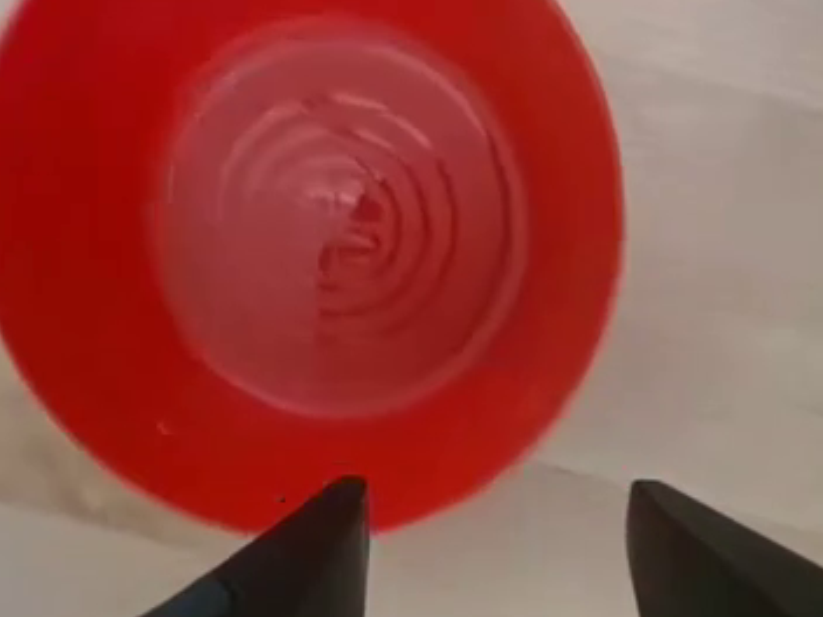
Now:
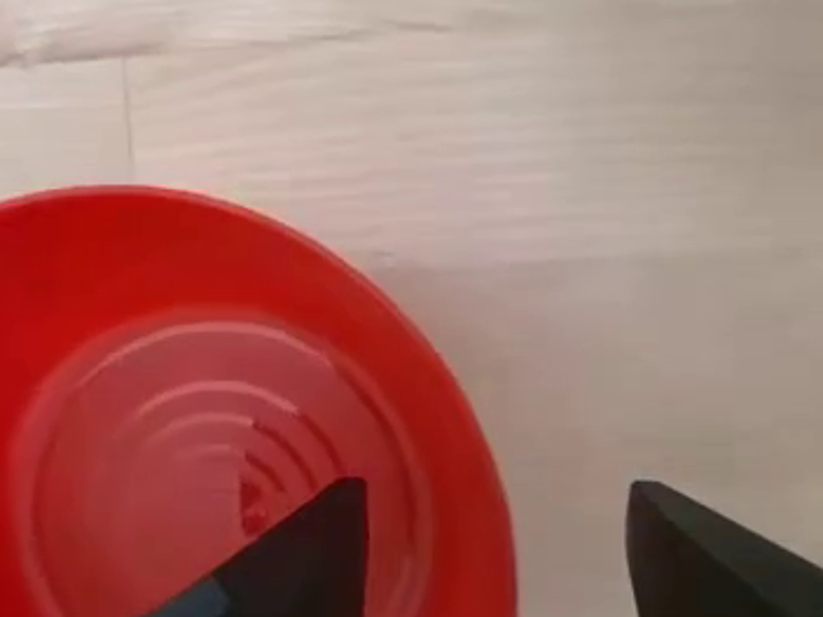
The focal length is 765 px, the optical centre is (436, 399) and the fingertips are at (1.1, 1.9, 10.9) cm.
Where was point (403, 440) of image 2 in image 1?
[517, 206]
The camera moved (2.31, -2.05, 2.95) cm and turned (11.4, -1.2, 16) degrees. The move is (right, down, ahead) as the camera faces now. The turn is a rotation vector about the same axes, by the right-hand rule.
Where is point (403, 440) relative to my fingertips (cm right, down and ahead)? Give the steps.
Same point in image 1: (517, 206)
Lens distortion: small
Without the rotation = (517, 206) rotated by (-11.4, 1.2, -16) degrees = (496, 344)
Parallax in y = 344 − 440 = -96 px
Pixels from centre = 344 − 399 = -55 px
Depth = (focal length × move down − pixels from centre × move ahead) ÷ parallax = (765 × (-2.05) − (-55) × 2.95) ÷ (-96) = (-1568.25 − (-162.25)) ÷ (-96) = -1406 ÷ (-96) = 14.6 cm
Right of the camera = (x − centre x) × depth ÷ focal length = (403 − 436) × 14.6 ÷ 765 = -0.6 cm
Down from the camera = (y − centre y) × depth ÷ focal length = (440 − 399) × 14.6 ÷ 765 = 0.8 cm
Offset = (right, down, depth) − fingertips = (-0.6, 0.8, 14.6) − (1.1, 1.9, 10.9) = (-1.7, -1.1, 3.7) cm
Between the fingers? no
